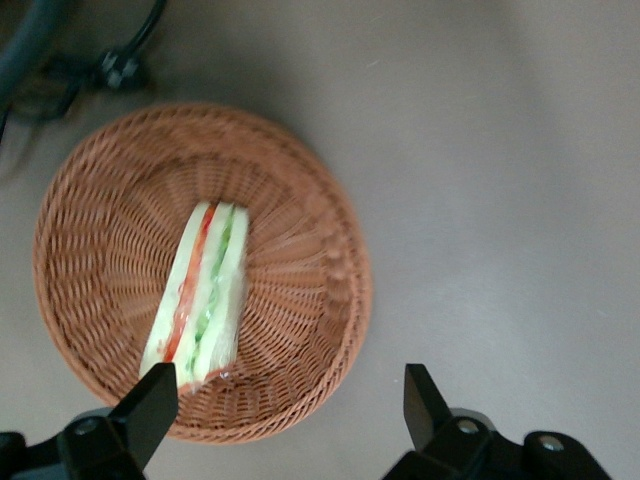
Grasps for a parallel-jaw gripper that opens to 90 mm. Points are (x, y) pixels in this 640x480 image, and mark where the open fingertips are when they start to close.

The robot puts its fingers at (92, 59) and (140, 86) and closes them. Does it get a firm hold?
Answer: No

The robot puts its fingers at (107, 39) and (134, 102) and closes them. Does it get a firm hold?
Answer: Yes

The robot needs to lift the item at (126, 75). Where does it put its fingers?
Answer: [[105, 42], [127, 102]]

